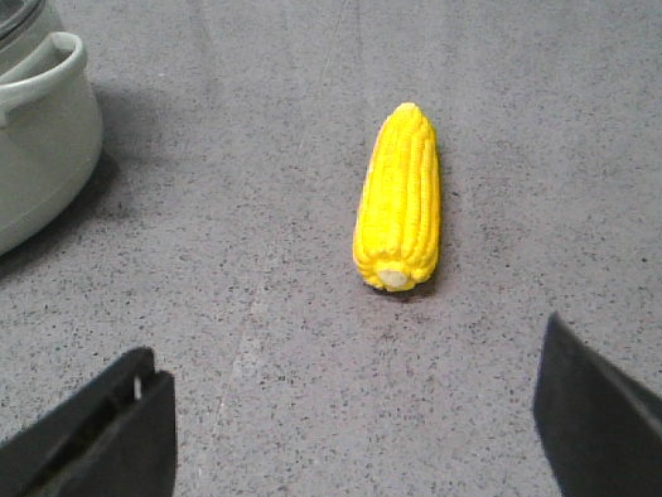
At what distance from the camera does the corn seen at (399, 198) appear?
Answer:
About 37.3 centimeters.
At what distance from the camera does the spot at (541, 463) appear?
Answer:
About 30.1 centimeters.
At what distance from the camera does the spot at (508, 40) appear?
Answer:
About 59.7 centimeters.
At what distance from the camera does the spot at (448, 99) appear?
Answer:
About 53.3 centimeters.
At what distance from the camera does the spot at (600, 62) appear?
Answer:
About 55.7 centimeters.
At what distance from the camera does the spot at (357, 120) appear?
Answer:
About 51.7 centimeters.
